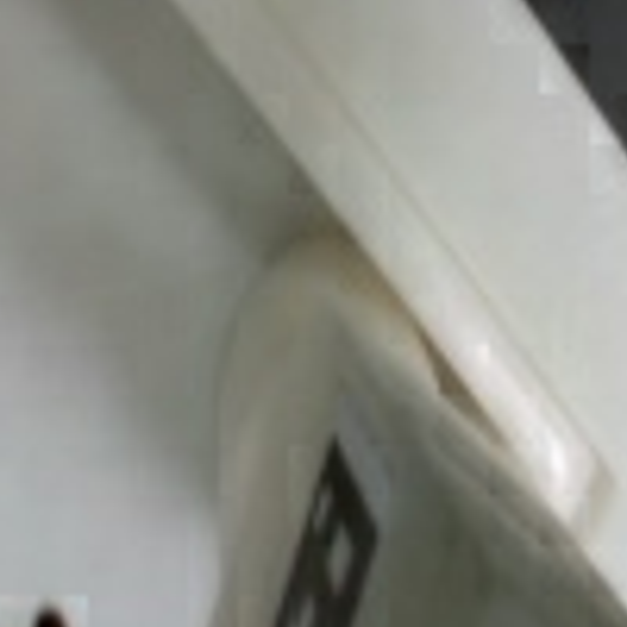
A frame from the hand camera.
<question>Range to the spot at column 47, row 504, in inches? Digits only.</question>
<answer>6.1</answer>
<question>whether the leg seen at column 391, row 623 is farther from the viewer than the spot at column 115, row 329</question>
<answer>nope</answer>
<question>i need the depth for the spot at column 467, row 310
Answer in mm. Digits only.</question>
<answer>127</answer>
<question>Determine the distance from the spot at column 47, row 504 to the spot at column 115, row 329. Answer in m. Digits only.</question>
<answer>0.019</answer>
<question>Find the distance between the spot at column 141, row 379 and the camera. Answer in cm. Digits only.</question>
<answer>15.2</answer>
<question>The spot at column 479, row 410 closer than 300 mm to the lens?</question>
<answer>yep</answer>
